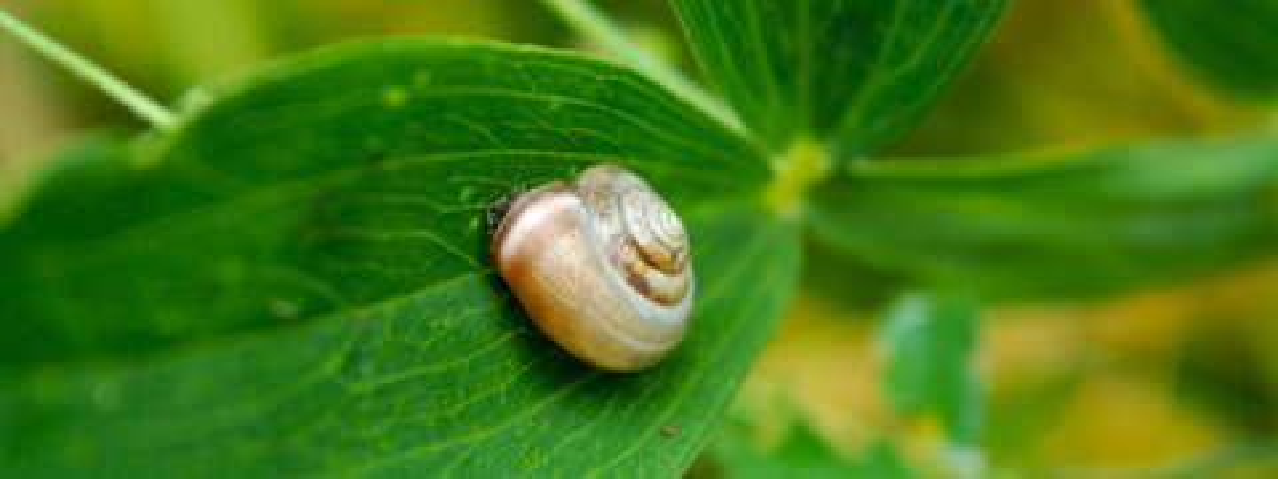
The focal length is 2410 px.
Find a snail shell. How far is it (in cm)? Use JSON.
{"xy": [600, 267], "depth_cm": 17.6}
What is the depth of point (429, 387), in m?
0.162
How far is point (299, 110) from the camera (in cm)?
15.0
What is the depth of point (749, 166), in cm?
19.1
